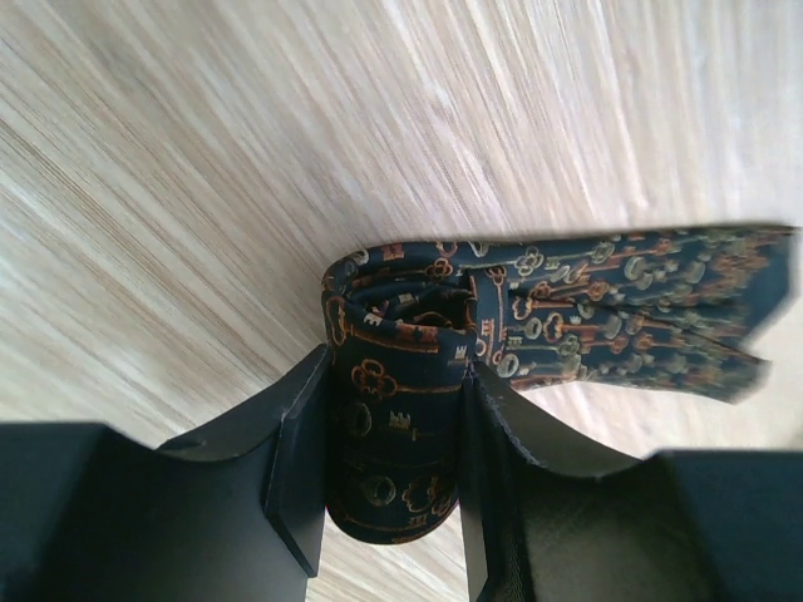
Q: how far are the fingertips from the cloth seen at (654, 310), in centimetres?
From the fingertips, the distance to the cloth seen at (654, 310) comes to 14.8 centimetres.
